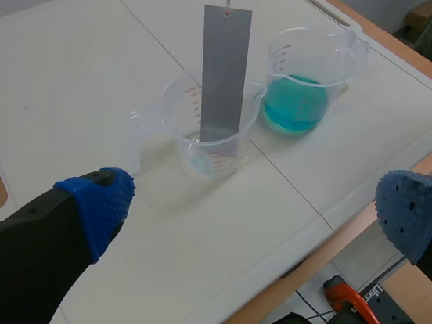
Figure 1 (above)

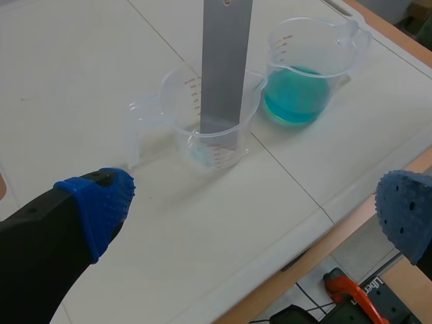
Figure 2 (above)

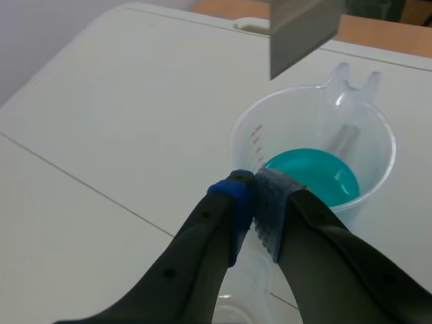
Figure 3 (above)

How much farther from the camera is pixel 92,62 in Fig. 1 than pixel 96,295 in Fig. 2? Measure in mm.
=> 165 millimetres
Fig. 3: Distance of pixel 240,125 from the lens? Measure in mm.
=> 215 millimetres
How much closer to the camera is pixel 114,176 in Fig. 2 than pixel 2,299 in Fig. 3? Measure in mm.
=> 167 millimetres
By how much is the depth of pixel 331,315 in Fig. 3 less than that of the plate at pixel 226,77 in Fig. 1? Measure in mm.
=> 213 millimetres
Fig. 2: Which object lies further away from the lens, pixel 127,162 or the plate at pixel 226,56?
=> pixel 127,162
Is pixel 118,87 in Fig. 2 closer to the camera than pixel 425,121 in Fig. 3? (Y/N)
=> N
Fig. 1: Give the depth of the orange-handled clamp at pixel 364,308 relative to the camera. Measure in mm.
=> 429 millimetres
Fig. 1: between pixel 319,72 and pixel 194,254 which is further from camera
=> pixel 319,72
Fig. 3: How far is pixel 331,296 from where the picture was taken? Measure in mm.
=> 77 millimetres
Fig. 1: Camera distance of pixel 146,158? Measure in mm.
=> 352 millimetres
